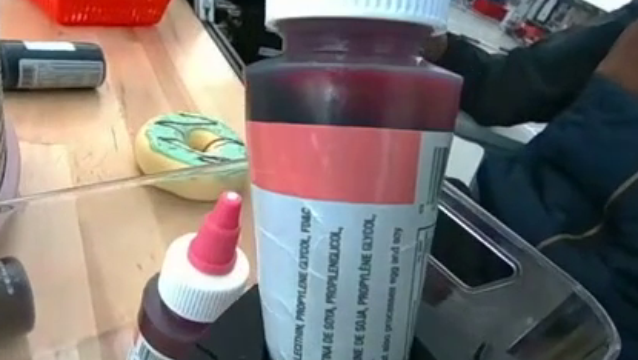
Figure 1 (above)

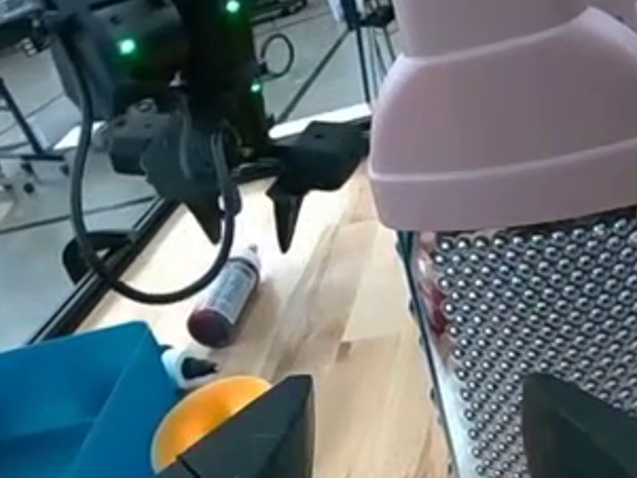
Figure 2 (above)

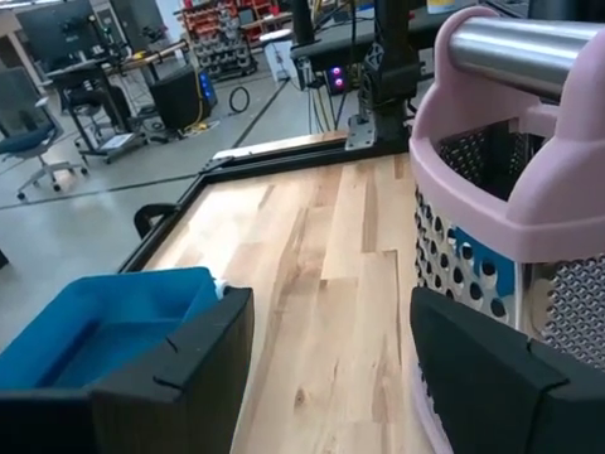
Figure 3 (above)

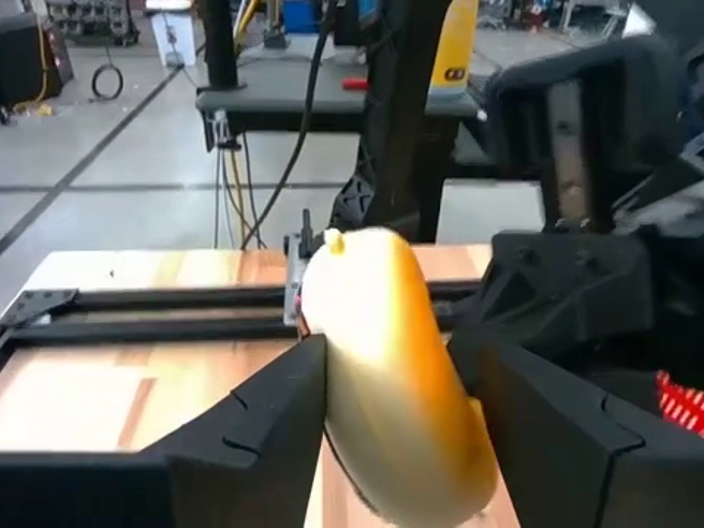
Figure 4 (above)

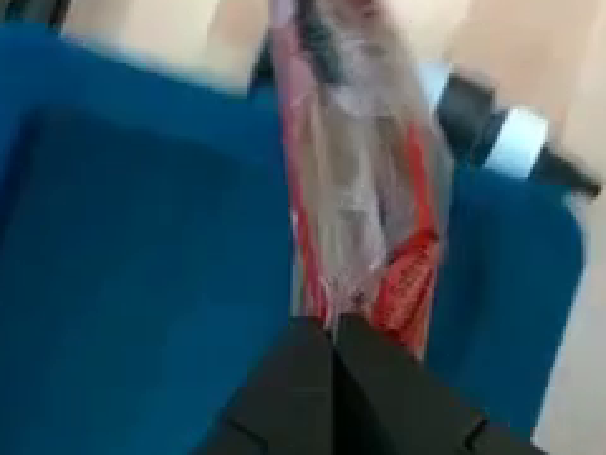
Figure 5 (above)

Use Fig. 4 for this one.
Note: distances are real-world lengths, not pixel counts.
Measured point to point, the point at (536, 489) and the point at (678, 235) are 5 in apart.
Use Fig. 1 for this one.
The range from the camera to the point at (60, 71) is 18 in.
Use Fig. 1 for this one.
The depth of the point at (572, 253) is 25 in.
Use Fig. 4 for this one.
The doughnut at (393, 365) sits 4 in from the camera.
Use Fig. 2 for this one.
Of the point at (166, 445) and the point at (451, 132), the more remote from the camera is the point at (166, 445).
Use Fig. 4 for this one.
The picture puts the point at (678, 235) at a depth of 6 in.
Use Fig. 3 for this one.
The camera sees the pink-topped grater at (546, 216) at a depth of 5 in.
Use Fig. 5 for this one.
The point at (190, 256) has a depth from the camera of 12 in.
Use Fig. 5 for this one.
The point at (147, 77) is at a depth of 9 in.
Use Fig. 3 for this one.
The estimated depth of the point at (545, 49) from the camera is 6 in.
